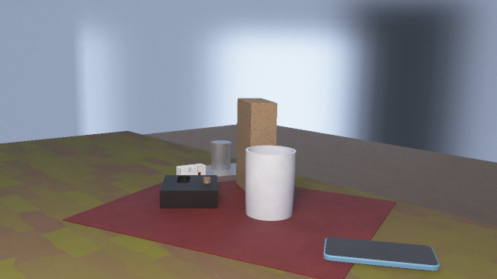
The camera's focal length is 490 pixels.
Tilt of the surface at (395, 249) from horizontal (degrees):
0 deg
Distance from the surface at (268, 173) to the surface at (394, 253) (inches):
9in
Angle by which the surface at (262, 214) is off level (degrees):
87 deg
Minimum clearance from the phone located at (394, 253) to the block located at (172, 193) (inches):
9in
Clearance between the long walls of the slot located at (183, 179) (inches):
1in
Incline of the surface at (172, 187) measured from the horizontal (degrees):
2 deg
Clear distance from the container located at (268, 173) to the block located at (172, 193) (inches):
2in
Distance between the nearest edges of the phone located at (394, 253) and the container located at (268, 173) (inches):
4in
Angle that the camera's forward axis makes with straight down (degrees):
80 deg
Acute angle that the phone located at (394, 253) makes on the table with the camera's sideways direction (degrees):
11 deg
